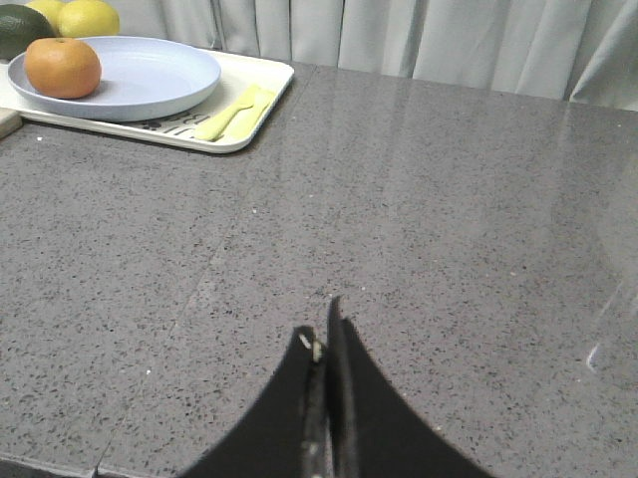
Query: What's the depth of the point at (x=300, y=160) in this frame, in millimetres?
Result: Approximately 493 millimetres.
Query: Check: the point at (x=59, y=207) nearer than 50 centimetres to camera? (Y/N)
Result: Y
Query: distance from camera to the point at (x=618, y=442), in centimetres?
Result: 27.2 centimetres from the camera.
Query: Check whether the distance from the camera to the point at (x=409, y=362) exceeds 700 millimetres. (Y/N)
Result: N
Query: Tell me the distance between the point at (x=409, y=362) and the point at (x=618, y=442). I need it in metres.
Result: It comes to 0.119 metres.
